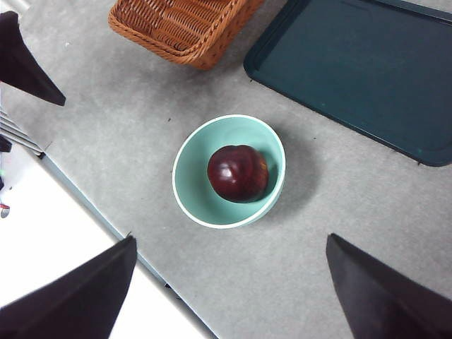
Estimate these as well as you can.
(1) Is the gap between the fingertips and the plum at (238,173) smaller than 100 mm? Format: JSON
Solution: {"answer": false}
